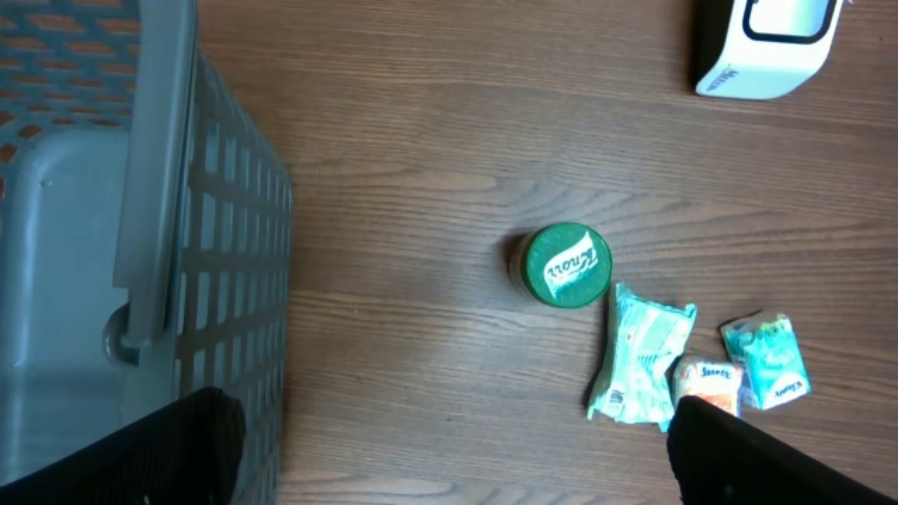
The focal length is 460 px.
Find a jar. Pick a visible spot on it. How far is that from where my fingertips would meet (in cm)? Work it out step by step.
Where the fingertips would meet: at (445, 414), depth ≈ 9.5 cm
Jar: at (564, 264), depth ≈ 33.5 cm
Forward = object depth − fingertip depth = 33.5 − 9.5 = 24.0 cm
Right of the fingertips ≈ 8.5 cm
Down from the fingertips ≈ -2.6 cm
Distance = √(forward² + right² + down²) = √(24.0² + 8.5² + (-2.6)²) = 25.6 cm
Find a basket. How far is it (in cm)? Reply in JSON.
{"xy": [141, 211], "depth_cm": 14.8}
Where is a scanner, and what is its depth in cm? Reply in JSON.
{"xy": [772, 41], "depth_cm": 37.2}
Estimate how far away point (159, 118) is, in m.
0.15
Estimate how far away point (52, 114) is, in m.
0.35
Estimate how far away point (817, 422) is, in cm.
42.7
